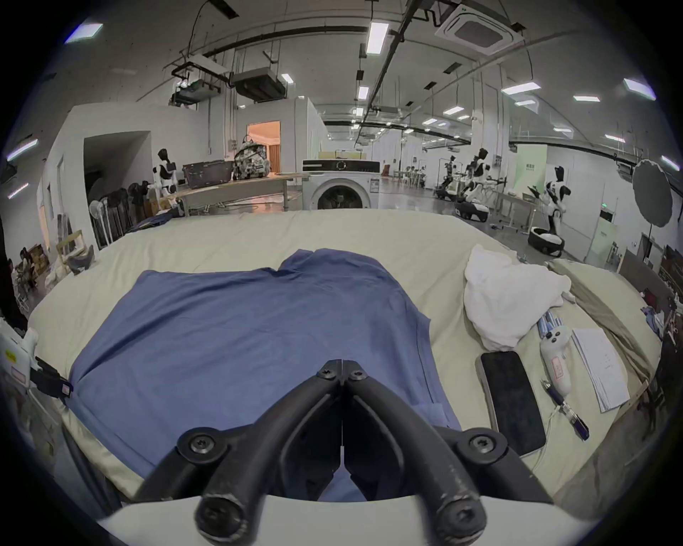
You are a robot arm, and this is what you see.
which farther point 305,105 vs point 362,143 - point 362,143
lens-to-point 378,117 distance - 19.4 ft
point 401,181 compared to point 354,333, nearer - point 354,333
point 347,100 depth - 18.4 ft
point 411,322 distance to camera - 0.9 ft
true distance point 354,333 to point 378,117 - 26.9 ft
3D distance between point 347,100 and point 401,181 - 12.1 ft
